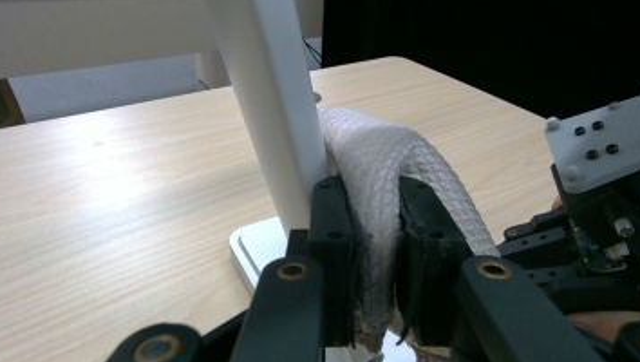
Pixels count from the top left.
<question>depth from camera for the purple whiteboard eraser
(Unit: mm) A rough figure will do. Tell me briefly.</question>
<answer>I don't see a purple whiteboard eraser.</answer>
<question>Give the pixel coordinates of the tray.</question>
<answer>No tray in view, so I can't say.</answer>
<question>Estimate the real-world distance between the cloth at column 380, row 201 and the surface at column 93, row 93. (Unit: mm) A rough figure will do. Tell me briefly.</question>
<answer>Just about 2395 millimetres.</answer>
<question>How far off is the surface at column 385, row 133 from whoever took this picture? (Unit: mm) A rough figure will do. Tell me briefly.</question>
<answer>Looks like 107 millimetres.</answer>
